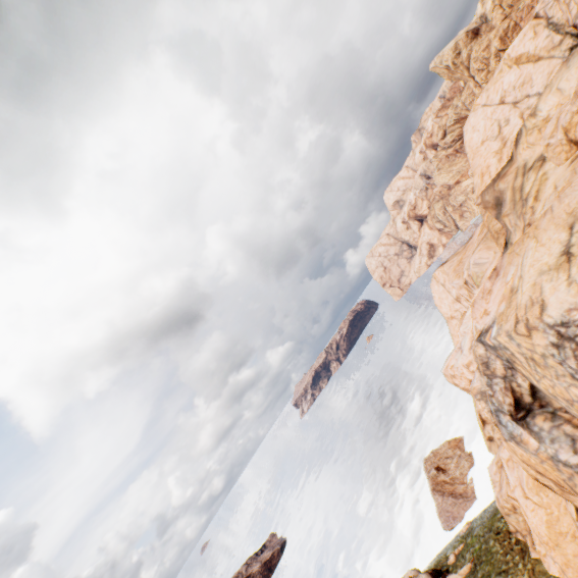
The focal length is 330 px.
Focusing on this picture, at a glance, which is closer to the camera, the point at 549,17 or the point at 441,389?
the point at 549,17

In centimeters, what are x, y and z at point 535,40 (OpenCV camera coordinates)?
(2032, -2031, 2733)

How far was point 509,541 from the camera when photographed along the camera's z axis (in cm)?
2990

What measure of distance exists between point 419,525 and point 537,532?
28607 mm

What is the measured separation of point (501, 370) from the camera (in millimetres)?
14846

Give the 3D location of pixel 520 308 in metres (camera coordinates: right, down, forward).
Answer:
(8.53, 0.74, 11.92)

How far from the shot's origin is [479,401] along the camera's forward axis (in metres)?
18.4

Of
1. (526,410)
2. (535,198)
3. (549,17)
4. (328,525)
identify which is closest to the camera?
(526,410)

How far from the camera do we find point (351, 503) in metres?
72.8

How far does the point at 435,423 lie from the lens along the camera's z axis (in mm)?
61246

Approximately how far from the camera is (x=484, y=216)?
31809 mm

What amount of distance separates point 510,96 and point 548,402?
30.3 metres

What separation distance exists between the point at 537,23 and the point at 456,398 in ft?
180

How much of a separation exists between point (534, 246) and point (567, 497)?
51.8 ft

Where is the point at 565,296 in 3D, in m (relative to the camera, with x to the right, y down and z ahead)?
(8.69, 0.25, 10.18)

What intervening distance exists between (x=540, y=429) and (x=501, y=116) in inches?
1206

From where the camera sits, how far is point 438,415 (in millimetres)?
62094

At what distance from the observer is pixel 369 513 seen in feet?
205

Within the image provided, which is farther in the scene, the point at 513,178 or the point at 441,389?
the point at 441,389

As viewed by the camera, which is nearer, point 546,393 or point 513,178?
point 546,393

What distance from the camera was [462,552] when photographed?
117 ft

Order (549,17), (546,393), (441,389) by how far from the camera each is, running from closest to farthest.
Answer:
1. (546,393)
2. (549,17)
3. (441,389)

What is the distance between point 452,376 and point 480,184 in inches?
833
